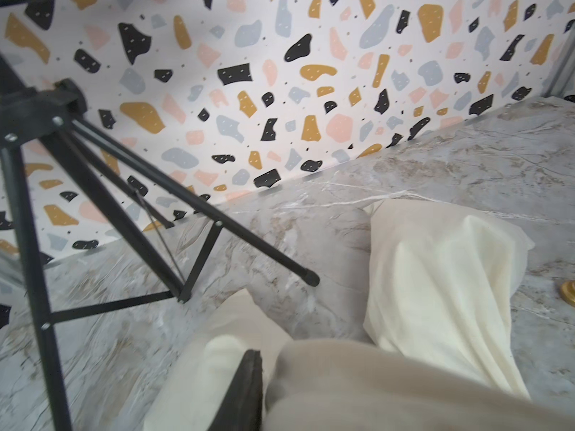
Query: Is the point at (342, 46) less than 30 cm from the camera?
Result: no
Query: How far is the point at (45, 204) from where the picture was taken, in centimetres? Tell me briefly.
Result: In camera coordinates, the point at (45, 204) has a depth of 42.7 cm.
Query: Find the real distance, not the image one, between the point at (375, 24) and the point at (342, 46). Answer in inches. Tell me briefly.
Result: Going straight from the point at (375, 24) to the point at (342, 46) covers 2.4 in.
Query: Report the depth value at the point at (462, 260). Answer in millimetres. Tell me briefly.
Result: The distance between the lens and the point at (462, 260) is 212 mm.
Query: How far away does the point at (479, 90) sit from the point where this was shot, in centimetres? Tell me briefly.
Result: In this image, the depth of the point at (479, 90) is roughly 55.1 cm.
